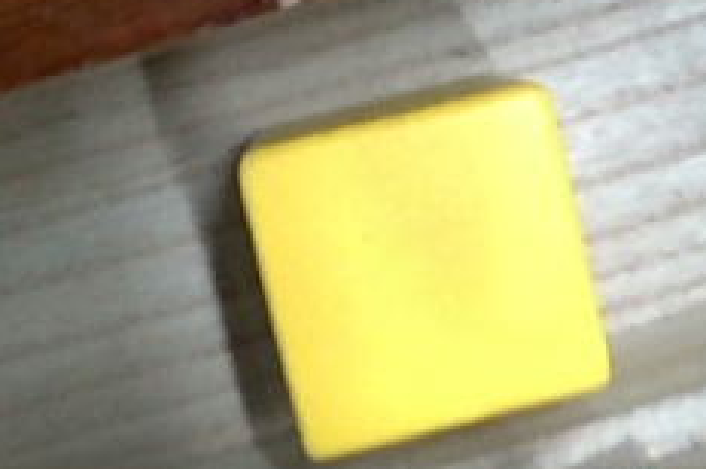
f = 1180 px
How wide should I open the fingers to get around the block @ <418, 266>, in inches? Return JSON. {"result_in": 2.0}
